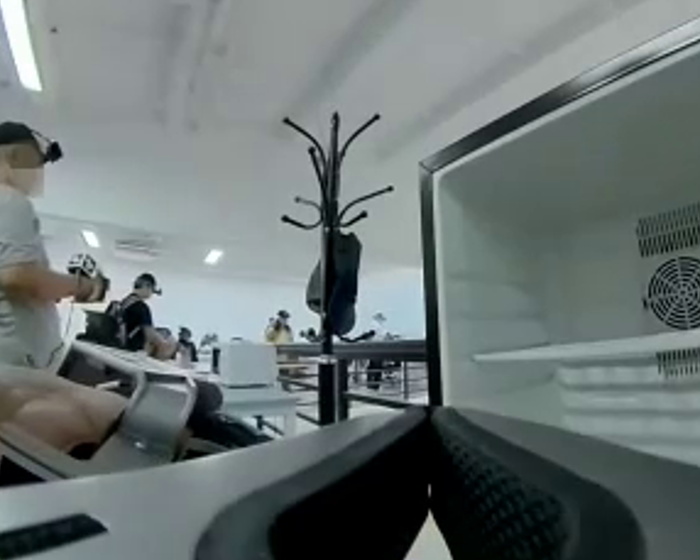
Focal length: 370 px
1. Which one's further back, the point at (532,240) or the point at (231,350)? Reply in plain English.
Looks like the point at (231,350).
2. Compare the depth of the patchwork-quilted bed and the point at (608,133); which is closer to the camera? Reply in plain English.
I can't see the patchwork-quilted bed here.
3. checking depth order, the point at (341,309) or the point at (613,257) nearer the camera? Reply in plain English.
Pretty sure it's the point at (613,257).
